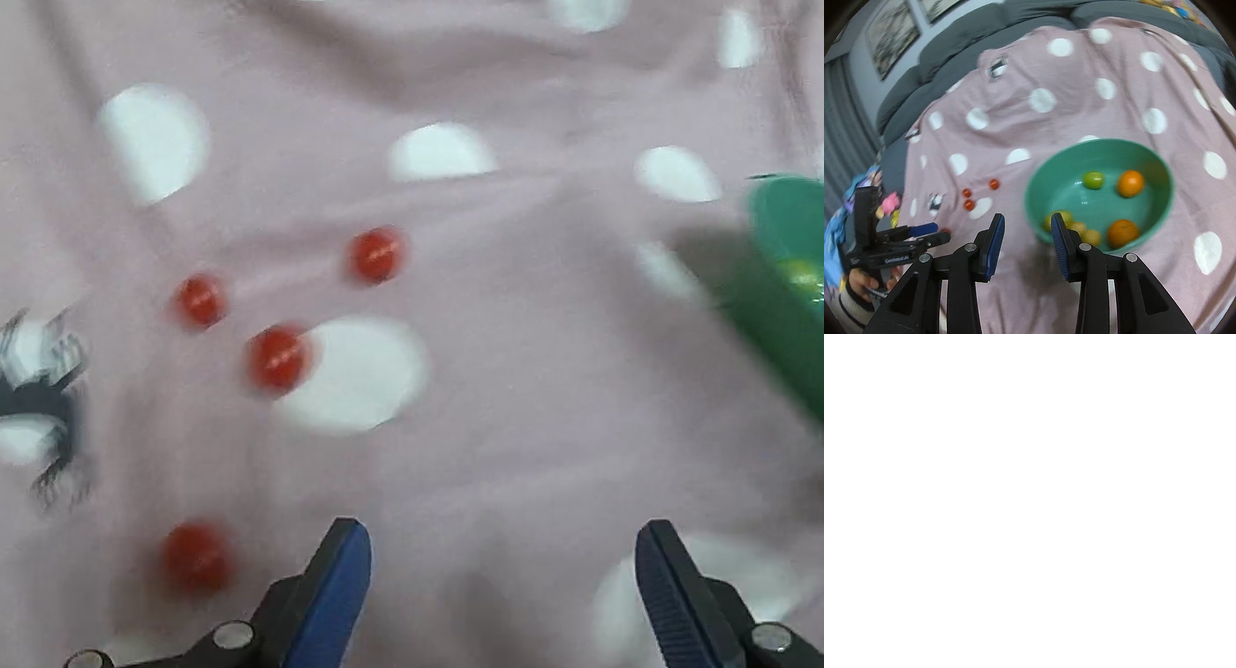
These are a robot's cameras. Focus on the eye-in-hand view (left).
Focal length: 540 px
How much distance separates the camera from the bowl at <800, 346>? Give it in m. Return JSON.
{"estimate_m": 0.184}

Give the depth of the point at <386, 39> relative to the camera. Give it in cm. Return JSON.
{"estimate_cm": 31.7}

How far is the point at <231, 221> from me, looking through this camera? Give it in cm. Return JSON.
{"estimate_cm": 29.2}

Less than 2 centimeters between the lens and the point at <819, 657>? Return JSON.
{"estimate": false}

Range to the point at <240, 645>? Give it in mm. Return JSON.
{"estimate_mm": 72}

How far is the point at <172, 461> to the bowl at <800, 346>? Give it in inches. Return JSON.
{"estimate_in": 10.9}

